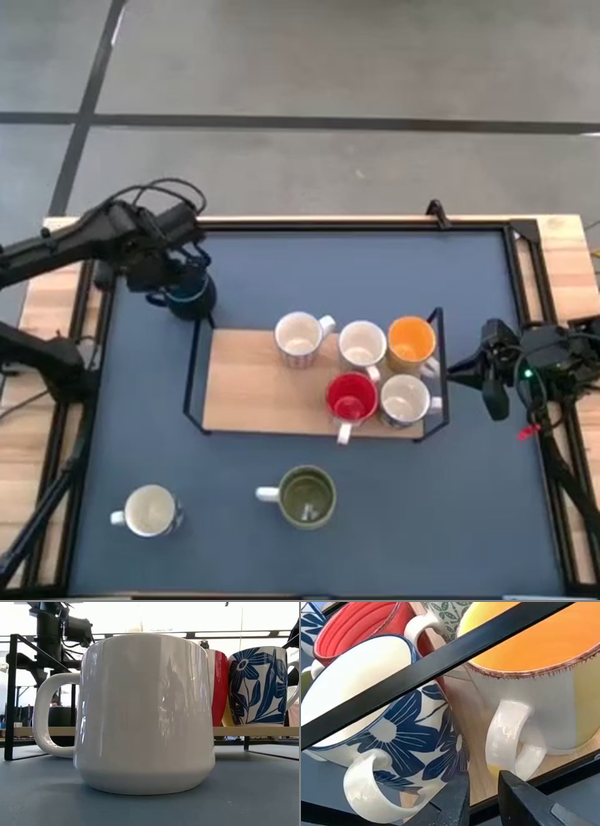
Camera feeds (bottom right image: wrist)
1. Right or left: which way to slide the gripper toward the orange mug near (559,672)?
Right
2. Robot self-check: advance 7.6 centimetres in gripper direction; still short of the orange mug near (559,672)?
No
